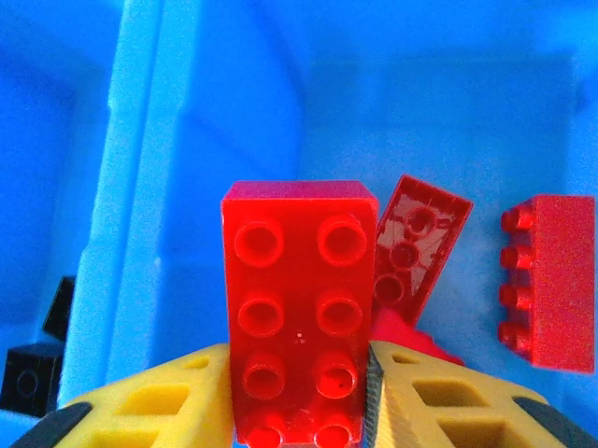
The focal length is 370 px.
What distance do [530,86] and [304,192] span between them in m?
0.155

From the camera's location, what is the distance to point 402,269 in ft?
0.533

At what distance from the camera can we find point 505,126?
0.174 metres

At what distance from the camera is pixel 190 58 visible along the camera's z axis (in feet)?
0.298

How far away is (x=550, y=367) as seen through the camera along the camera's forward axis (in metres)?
0.132

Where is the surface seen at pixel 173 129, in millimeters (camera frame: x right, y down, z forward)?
(-29, -23, 89)

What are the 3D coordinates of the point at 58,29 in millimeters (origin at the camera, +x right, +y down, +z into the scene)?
(-125, -104, 192)

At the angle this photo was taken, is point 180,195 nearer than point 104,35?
Yes

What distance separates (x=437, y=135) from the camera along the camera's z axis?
181mm

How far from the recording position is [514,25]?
15.9 centimetres

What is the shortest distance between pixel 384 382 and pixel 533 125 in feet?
0.515

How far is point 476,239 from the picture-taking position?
17.1cm

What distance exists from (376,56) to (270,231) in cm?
14.9

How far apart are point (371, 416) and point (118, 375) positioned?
0.191 ft

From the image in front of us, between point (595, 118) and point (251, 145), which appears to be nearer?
point (251, 145)

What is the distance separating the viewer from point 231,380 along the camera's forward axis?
8.2 cm

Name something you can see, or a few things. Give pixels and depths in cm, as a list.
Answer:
- red brick [297, 300]: 7.8 cm

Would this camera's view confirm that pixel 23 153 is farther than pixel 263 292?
Yes
